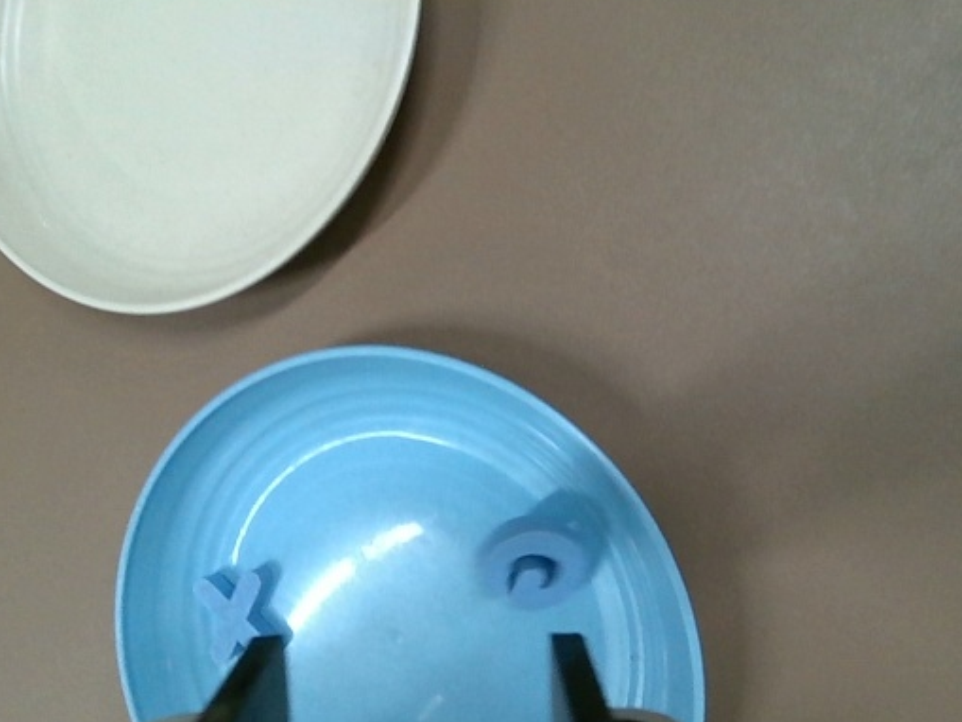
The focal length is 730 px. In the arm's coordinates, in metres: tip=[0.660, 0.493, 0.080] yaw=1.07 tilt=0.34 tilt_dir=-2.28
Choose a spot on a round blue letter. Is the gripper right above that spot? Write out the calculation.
Round blue letter: at (537, 562)
Going straight down, the gripper lands at: (503, 575)
Gap right in the picture ≈ 0.011 m
Gap up in the picture ≈ 0.006 m
Picture right, in the arm's axes = (cos(yaw), sin(yaw)) = (cos(1.07), sin(1.07)) = (0.480, 0.877)
Picture up, in the arm's axes = (-sin(yaw), cos(yaw)) = (-0.877, 0.480)
Move = gap right × picture right + gap up × picture up = 0.011 × (0.480, 0.877) + 0.006 × (-0.877, 0.480) = (0.000, 0.013) m
Target = tip + move = (0.660, 0.493) + (0.000, 0.013) = (0.660, 0.506) m
Distance to move = √(0.000² + 0.013²) = 0.013 m
Lined up (within 0.02 m)? 0.013 < 0.02, so yes
